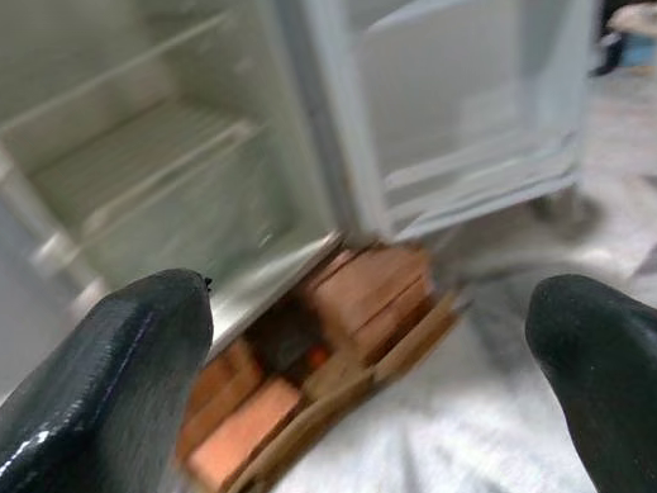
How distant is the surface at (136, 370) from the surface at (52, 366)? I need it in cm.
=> 1.0
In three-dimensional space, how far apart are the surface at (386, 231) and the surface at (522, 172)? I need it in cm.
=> 26.7
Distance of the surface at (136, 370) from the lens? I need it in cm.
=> 6.6
